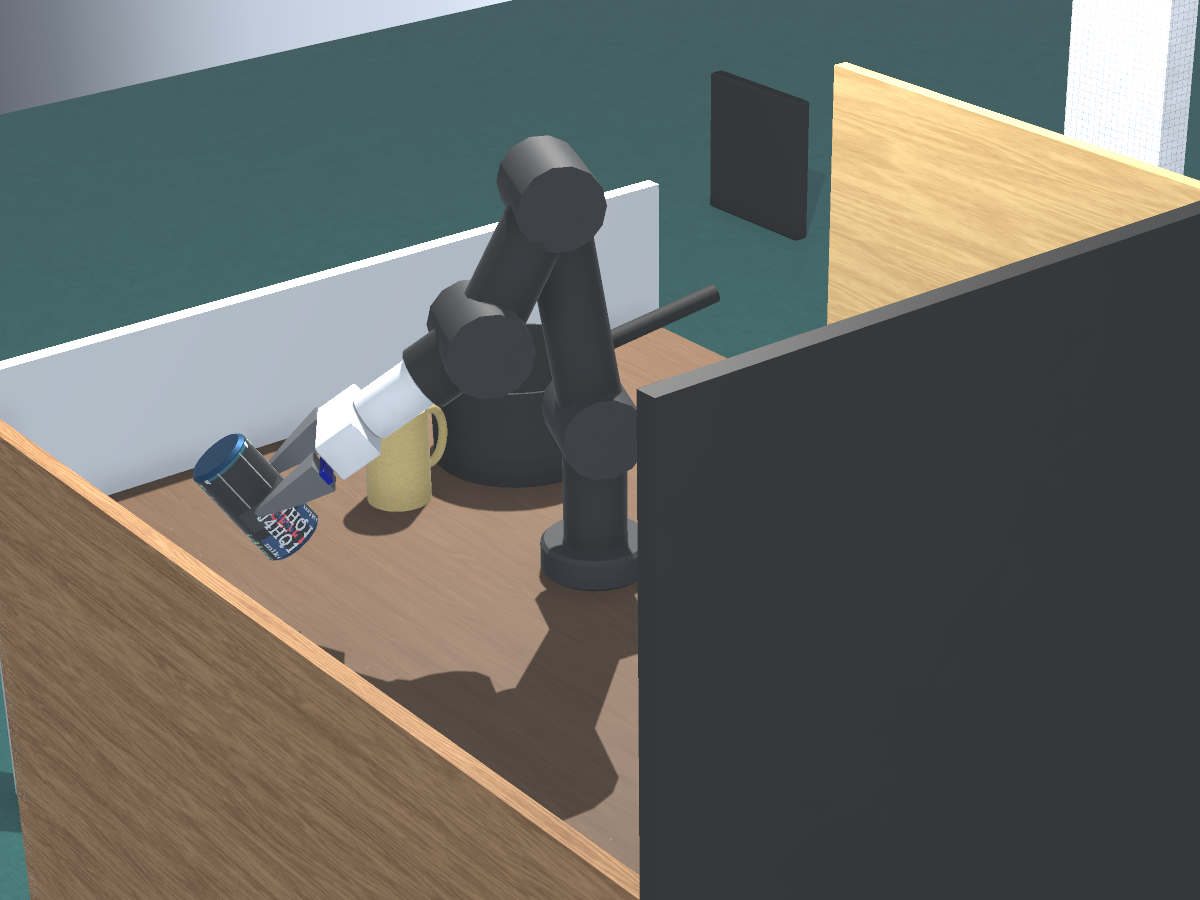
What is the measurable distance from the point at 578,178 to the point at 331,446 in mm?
352

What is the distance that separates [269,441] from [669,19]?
5004mm

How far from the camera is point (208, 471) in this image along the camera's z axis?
2.60 metres

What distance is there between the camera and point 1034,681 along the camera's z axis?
7.204 feet

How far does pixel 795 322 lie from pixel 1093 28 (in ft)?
4.26

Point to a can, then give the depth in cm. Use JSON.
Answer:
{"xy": [246, 490], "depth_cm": 260.6}

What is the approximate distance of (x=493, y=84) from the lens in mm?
7314

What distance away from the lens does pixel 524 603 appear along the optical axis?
2706 mm

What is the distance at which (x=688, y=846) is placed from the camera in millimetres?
1993

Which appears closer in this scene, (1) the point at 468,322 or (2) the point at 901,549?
(2) the point at 901,549

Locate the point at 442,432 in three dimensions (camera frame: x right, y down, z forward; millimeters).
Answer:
(-174, -19, 2941)

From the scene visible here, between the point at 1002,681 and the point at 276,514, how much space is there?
2.627ft

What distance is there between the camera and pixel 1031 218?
3.23 meters

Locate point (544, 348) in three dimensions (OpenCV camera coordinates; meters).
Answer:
(-0.064, -0.118, 3.078)

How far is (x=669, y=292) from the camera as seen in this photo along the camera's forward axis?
5.93 metres

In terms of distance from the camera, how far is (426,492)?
114.44 inches

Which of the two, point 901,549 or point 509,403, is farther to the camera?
point 509,403

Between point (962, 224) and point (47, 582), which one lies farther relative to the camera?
point (962, 224)
